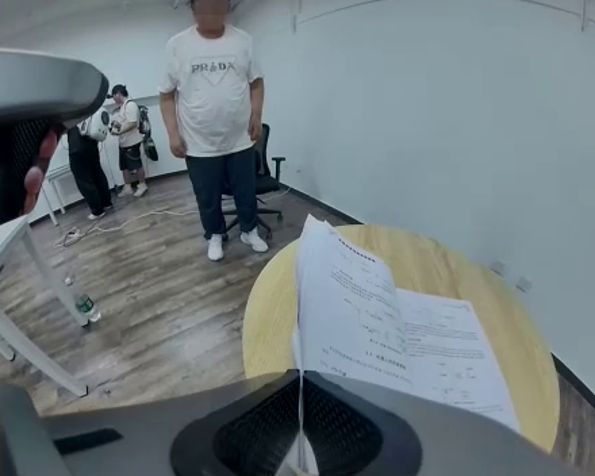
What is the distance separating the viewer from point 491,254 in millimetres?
1133

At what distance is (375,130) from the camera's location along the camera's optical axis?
166.8cm

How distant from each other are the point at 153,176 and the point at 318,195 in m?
3.141

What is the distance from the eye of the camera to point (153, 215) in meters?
2.184

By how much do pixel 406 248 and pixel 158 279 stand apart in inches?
61.83

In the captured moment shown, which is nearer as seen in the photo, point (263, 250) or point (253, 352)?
point (253, 352)

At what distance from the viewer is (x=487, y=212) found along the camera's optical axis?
1.116 metres

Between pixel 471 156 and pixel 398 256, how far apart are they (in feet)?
4.329

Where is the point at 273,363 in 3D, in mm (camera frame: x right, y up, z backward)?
(-29, -148, -215)

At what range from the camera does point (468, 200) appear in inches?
47.74

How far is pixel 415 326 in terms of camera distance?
9.97 inches

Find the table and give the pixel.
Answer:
(513, 317)

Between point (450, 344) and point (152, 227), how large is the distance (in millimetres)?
2474

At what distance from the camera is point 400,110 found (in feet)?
4.694

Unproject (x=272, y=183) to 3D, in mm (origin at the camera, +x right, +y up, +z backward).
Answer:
(-213, 473, -1763)

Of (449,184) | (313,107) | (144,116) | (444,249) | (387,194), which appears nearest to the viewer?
(444,249)

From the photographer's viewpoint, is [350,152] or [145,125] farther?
[145,125]

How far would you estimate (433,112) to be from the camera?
4.081 ft
